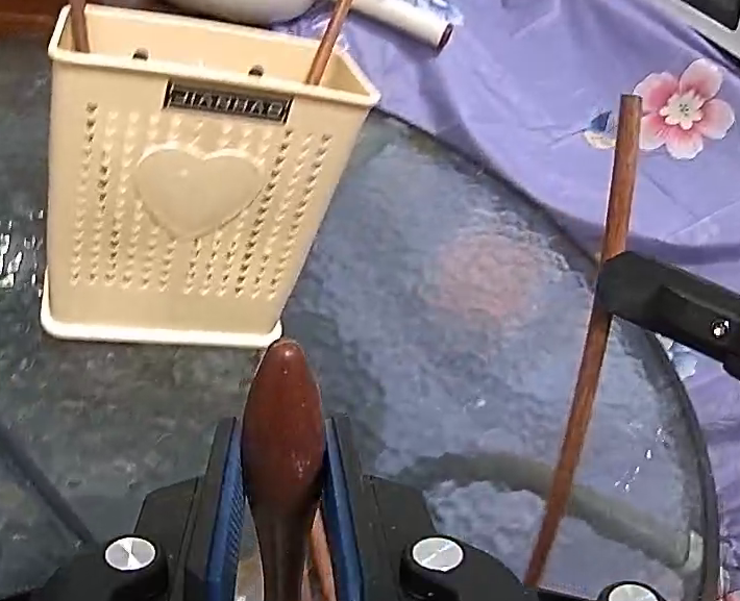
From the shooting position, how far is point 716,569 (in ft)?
1.110

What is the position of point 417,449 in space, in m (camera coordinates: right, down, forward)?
(0.027, 0.081, 0.343)

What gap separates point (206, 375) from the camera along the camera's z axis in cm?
32.8

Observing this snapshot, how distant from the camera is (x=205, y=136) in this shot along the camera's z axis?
257mm

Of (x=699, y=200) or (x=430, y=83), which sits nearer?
(x=699, y=200)

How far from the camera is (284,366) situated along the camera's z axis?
0.355 feet

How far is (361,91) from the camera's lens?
0.288 m

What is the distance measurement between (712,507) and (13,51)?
0.740 meters

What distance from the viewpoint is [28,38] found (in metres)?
0.635

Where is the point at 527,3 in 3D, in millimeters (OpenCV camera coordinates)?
(293, -517, 1025)

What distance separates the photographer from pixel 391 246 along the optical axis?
492 mm

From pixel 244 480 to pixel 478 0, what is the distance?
112.5cm

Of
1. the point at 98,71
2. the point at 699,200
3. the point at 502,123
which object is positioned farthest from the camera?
the point at 502,123

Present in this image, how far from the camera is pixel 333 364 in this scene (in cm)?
37.0

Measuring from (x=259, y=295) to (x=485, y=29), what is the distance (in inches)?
33.34

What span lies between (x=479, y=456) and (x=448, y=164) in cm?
38.3

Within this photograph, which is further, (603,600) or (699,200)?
(699,200)
